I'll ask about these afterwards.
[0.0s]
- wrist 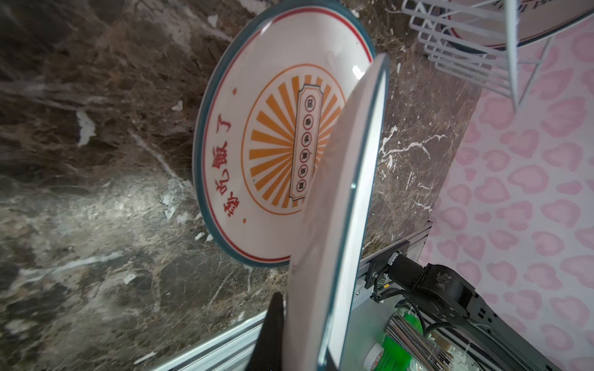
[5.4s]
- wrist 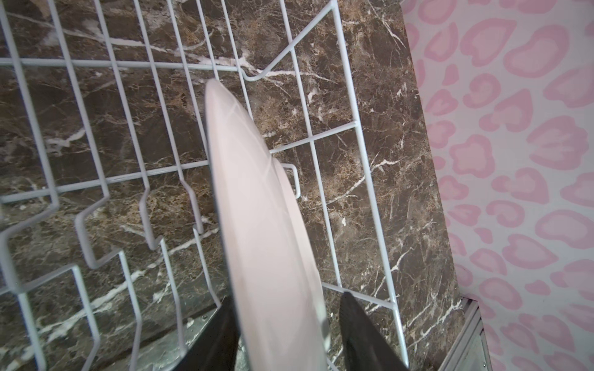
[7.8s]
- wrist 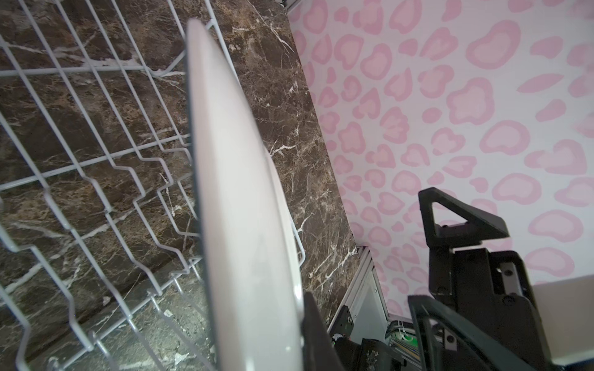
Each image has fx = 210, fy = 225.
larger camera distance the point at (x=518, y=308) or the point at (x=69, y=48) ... the point at (x=69, y=48)
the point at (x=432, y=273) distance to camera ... 21.5 centimetres
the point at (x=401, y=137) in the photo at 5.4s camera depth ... 39.8 centimetres
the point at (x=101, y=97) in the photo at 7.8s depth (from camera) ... 23.4 centimetres
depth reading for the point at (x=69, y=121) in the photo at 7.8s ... 21.4 centimetres
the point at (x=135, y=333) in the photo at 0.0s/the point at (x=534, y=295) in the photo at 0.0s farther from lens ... the point at (x=534, y=295) in the photo at 0.0s
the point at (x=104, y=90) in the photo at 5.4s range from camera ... 17.3 centimetres
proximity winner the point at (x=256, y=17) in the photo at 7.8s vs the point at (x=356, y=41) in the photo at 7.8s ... the point at (x=256, y=17) in the photo at 7.8s
